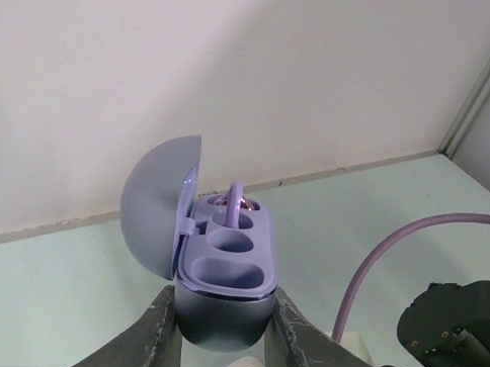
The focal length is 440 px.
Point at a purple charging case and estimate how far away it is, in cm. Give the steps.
Pixel: (216, 260)
Endpoints: (149, 152), (262, 332)
Size in pixels = sqrt((262 - 149)**2 + (332 - 152)**2) = 213 px
Physical size ~ 5.8 cm
Depth = focal length * physical size / size in pixels = 440 * 5.8 / 213 = 12.0 cm
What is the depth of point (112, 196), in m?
0.64
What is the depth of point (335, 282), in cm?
61.3
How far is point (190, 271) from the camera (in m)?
0.11
